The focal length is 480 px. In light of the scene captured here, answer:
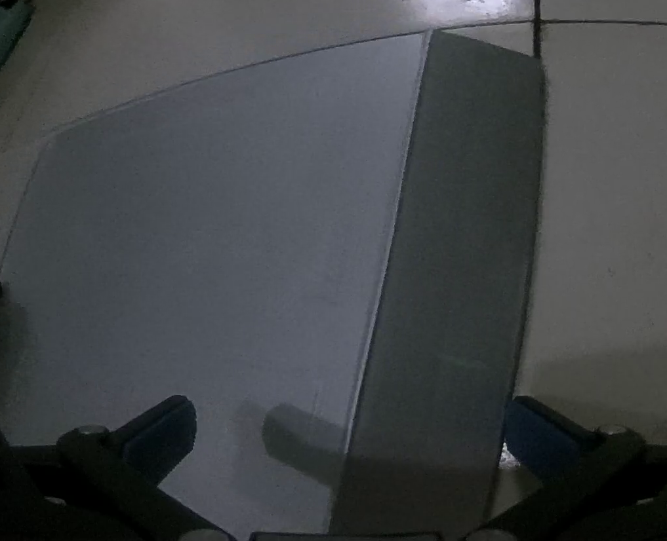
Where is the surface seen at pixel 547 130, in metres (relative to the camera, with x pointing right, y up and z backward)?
(0.105, 0.070, -0.218)

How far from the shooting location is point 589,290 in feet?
0.624

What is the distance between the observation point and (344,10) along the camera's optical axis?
32.2cm

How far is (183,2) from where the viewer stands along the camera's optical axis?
46.1 centimetres

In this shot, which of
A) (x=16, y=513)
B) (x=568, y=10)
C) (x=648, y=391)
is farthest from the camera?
(x=568, y=10)

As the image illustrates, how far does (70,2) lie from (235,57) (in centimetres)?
66.5

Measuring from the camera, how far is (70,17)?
2.279 feet

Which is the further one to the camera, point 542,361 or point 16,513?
point 542,361

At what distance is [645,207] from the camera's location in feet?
0.611

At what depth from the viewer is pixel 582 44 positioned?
22.2cm

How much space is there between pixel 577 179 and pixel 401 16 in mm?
168

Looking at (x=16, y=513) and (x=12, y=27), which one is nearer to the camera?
(x=16, y=513)

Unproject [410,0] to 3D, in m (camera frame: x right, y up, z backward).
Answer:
(0.051, 0.183, -0.294)

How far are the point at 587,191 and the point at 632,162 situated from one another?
0.028 m

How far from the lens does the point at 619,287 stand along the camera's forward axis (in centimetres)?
18.4

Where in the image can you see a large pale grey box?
(219,239)

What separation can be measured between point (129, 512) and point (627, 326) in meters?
0.192

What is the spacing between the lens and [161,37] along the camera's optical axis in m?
0.456
